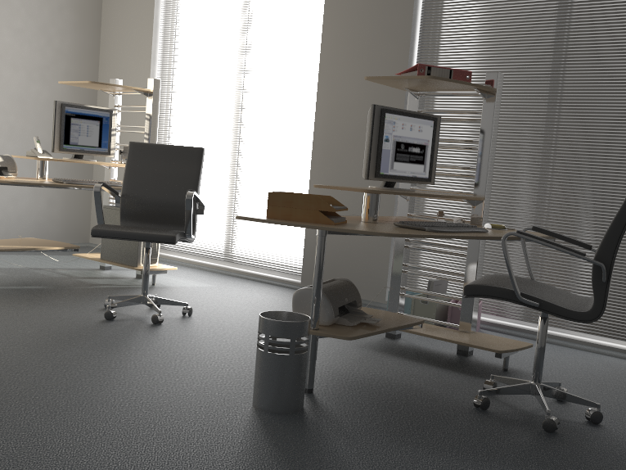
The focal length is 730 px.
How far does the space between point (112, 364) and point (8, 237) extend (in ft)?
13.2

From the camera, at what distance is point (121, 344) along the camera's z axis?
3671 millimetres

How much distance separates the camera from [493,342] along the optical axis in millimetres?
3826

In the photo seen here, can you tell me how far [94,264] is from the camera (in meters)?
6.28

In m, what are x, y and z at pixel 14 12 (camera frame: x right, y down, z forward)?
(-2.71, -2.01, 6.58)

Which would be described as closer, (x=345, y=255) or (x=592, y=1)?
(x=592, y=1)

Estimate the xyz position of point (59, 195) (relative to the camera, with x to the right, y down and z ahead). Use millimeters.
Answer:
(-2513, -393, 7164)

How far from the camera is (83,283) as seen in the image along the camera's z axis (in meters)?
5.29

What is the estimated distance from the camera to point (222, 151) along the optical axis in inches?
253

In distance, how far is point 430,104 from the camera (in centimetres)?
519

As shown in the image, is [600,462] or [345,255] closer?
[600,462]

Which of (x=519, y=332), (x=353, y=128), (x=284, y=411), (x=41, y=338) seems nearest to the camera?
(x=284, y=411)

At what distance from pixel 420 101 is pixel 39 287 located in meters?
2.86

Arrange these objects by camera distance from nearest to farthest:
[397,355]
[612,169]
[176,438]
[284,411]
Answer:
1. [176,438]
2. [284,411]
3. [397,355]
4. [612,169]

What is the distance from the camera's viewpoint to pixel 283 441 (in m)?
2.54

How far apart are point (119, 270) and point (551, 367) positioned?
360 cm

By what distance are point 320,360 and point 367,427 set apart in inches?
37.5

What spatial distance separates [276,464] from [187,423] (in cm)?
45

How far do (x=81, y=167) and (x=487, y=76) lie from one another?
4.72 meters

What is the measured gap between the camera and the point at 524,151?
4786 millimetres

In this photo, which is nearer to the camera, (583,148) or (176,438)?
(176,438)

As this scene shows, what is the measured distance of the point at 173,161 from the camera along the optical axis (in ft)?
15.0

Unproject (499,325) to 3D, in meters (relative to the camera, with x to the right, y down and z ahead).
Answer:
(1.24, 0.60, 4.83)
